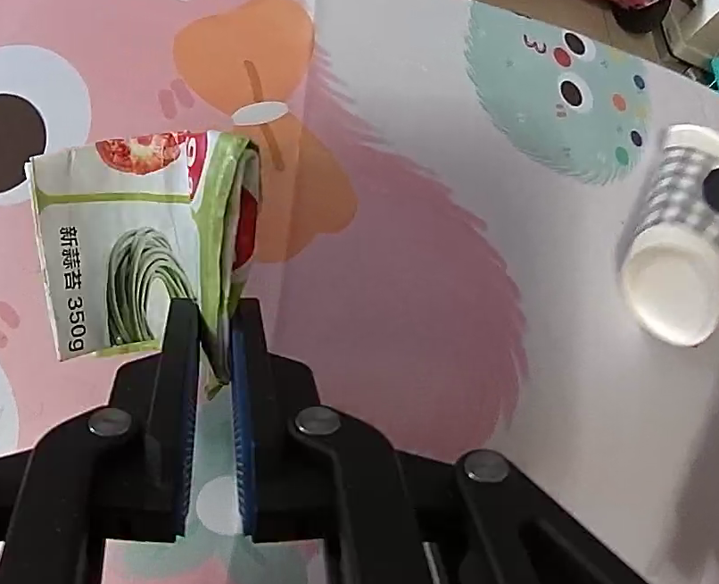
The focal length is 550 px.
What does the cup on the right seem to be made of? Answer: It seems to be made of paper.
Estimate how far the green-and-white food packet near 143,253 lies from the spot at 541,41 in the physical scene. Report lengths in mm. Digits only. Answer: 236
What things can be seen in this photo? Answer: A folded printed packet, a checked cup, a black gripper and a surface with colourful cartoon pictures are in view.
What distance separates the spot at 541,41 from the camera? Report lengths in mm. Digits only. Answer: 260
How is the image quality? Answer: Fairly bright, but slightly soft.
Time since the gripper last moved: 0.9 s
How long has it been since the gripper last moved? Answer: It has been 0.9 s since the gripper last moved.
